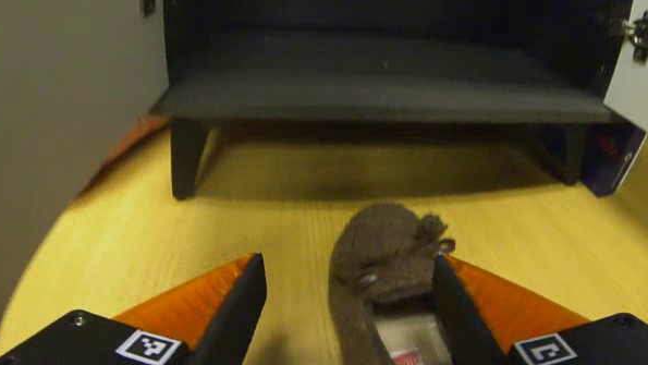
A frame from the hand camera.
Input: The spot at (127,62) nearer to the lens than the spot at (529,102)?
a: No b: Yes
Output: b
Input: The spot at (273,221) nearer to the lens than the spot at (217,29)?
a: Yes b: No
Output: a
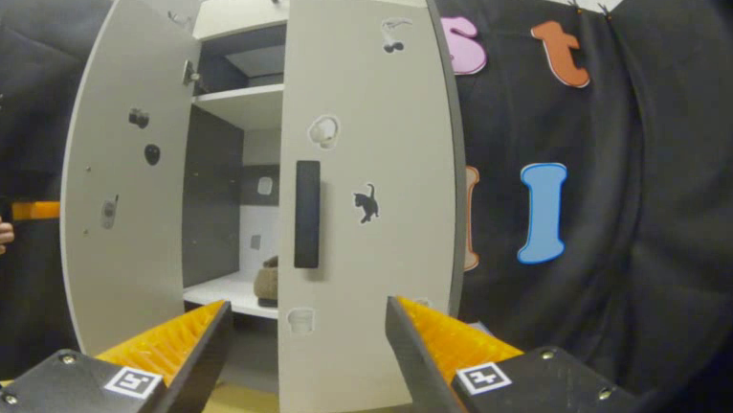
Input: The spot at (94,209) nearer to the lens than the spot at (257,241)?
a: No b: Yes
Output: b
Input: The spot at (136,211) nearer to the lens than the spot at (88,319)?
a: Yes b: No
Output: b
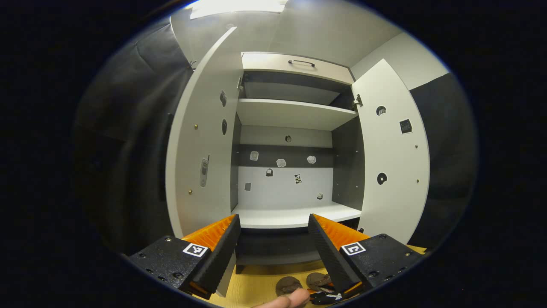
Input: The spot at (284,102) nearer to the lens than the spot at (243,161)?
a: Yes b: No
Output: a
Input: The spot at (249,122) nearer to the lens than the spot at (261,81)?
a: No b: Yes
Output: a
